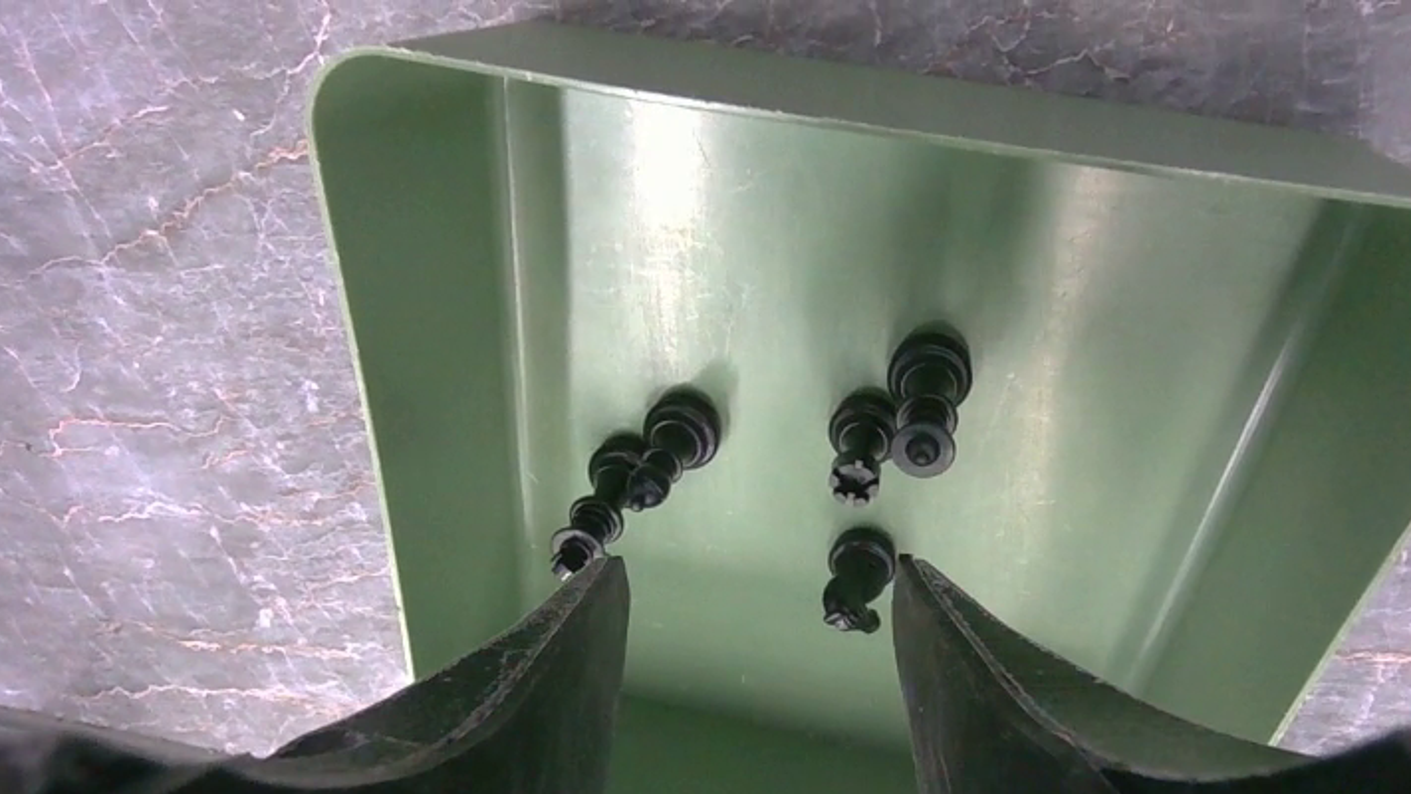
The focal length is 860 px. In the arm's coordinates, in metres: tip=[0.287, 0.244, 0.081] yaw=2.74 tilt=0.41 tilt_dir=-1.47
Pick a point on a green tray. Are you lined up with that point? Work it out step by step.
Green tray: pixel (636, 213)
Spot straight below the gripper: (818, 410)
Offset right in the picture ≈ -0.042 m
Offset up in the picture ≈ 0.045 m
Picture right, in the arm's axes = (cos(yaw), sin(yaw)) = (cos(2.74), sin(2.74)) = (-0.920, 0.391)
Picture up, in the arm's axes = (-sin(yaw), cos(yaw)) = (-0.391, -0.920)
Move = offset right · picture right + offset up · picture up = -0.042 · (-0.920, 0.391) + 0.045 · (-0.391, -0.920) = (0.021, -0.058) m
Target = tip + move = (0.287, 0.244) + (0.021, -0.058) = (0.308, 0.186) m
Distance to move = √(0.021² + (-0.058)²) = 0.062 m
Lined up (within 0.02 m)? 0.062 ≥ 0.02, so no
